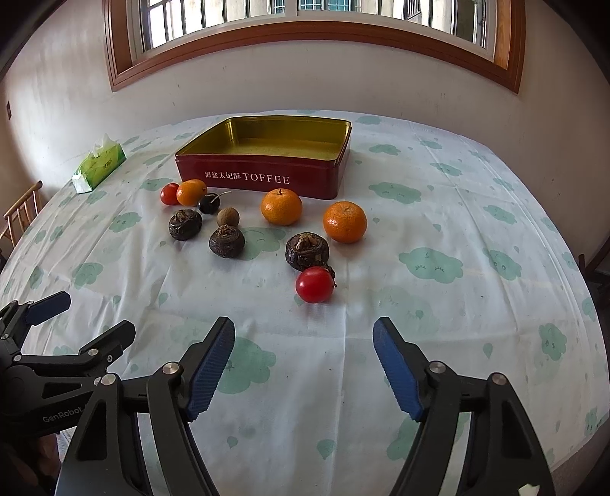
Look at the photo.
Query: Viewing this image upside down (turned, not mirrored), which side of the dark round fruit at column 185, row 223 is the small red tomato at column 314, row 286 on, left or right?
Result: left
Query: If the robot visits the small red tomato at column 314, row 286 first and then the dark round fruit at column 185, row 223, which way does it travel between them, right or left?
Result: left
